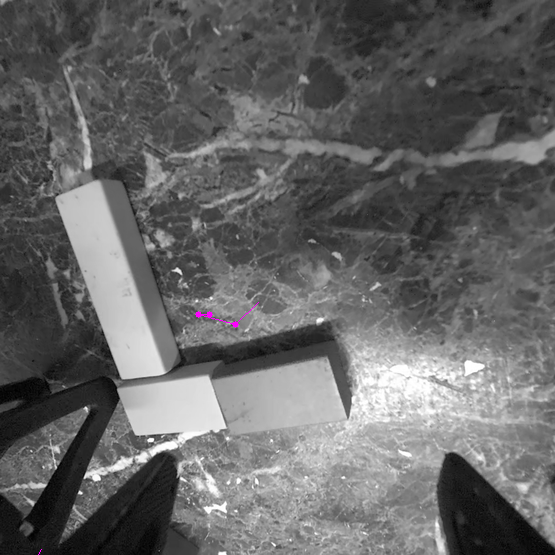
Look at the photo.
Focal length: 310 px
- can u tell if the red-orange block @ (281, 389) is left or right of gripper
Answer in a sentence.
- Compared with the jaws, the red-orange block @ (281, 389) is off to the left.
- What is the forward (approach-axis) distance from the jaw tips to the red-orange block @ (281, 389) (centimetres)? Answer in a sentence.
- The approach depth from the fingertips to the red-orange block @ (281, 389) is about 4.1 cm.
